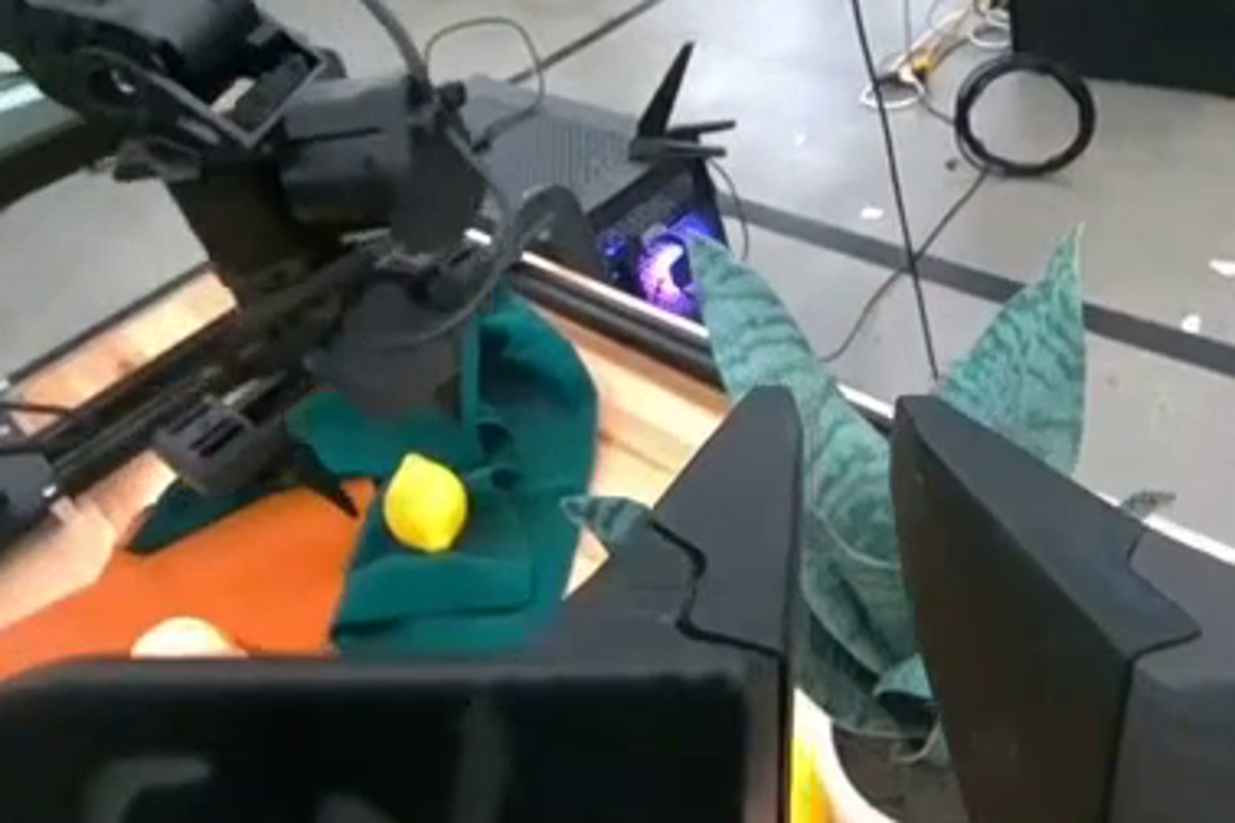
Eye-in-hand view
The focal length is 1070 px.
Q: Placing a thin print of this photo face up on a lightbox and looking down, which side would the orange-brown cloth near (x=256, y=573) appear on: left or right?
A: left
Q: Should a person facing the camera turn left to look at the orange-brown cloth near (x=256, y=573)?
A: no
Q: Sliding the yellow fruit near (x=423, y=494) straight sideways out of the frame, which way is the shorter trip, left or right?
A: left
